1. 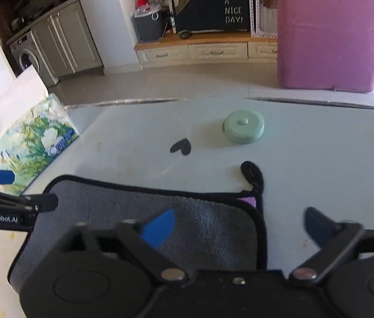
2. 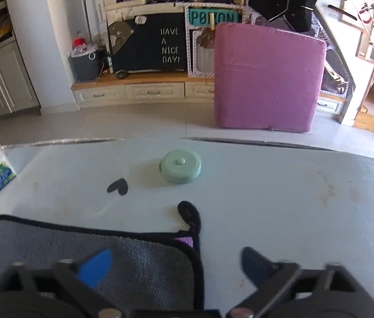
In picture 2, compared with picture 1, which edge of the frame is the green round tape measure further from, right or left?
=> Right.
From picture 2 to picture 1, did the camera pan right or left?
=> Left.
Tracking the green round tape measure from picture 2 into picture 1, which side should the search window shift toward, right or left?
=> Right.
